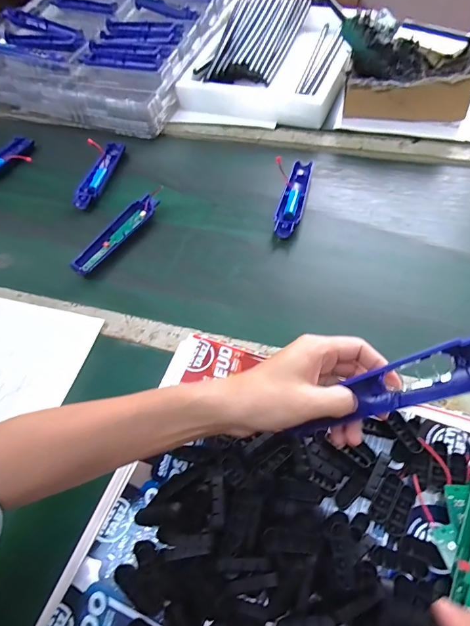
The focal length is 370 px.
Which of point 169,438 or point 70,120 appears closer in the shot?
point 169,438

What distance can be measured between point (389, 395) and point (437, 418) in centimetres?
13.4

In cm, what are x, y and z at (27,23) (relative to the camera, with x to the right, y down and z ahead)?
(-45.1, -62.4, 88.7)

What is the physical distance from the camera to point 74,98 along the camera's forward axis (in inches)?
29.39

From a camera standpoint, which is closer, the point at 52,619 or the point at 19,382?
the point at 52,619

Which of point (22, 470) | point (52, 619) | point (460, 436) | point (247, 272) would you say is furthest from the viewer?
point (247, 272)

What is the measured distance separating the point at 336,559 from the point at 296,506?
0.053 meters

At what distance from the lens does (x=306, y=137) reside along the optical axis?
0.683 meters

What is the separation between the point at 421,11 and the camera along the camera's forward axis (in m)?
1.777

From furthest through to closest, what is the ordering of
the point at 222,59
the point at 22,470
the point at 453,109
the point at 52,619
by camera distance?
the point at 222,59 → the point at 453,109 → the point at 52,619 → the point at 22,470

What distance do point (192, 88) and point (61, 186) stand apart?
0.307 m

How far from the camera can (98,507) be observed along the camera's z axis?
0.363 m

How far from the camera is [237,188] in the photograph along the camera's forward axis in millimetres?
637

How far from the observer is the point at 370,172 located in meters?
0.625

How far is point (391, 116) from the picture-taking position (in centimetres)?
64.9

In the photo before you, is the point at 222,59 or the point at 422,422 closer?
the point at 422,422

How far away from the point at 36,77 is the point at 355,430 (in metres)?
0.864

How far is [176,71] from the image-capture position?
767mm

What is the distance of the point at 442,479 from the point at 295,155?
540mm

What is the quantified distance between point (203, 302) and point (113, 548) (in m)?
0.319

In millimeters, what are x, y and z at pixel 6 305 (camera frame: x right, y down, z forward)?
(-314, -7, 518)

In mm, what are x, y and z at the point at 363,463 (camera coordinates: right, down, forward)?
(123, 145, 334)

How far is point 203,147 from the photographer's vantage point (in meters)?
0.718
